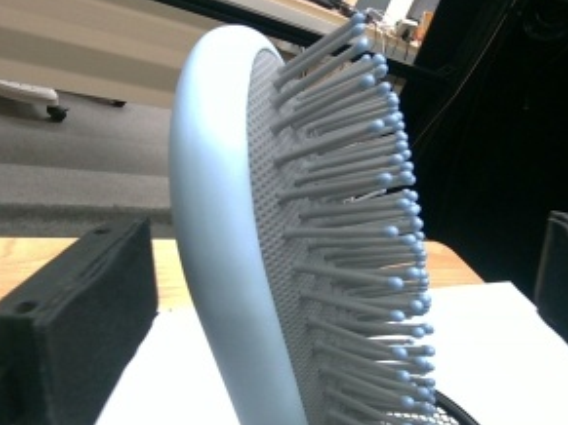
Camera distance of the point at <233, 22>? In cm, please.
90 cm
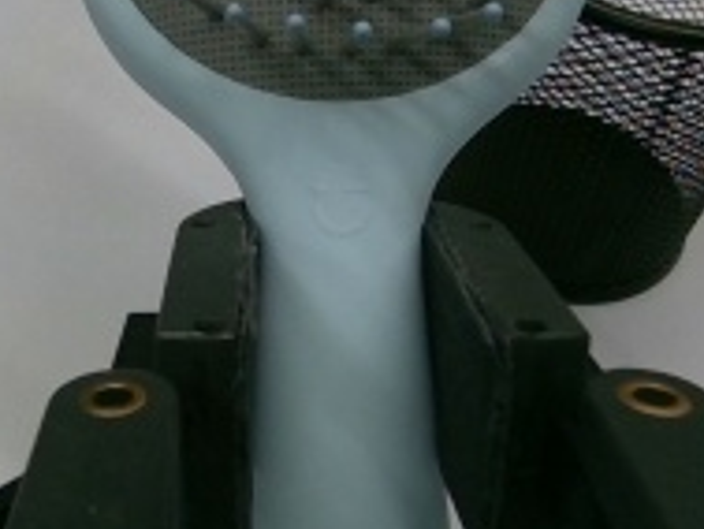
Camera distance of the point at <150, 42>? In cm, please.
8 cm
